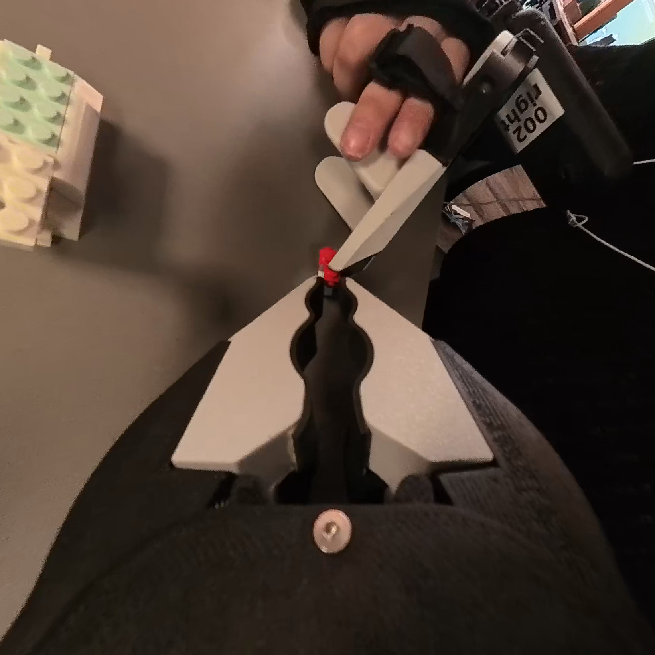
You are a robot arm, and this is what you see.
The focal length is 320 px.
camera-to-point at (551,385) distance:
20.4 cm
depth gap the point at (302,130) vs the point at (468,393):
12.0 cm
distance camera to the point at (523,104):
18.1 cm
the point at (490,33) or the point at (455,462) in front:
the point at (455,462)
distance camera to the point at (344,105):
14.3 cm
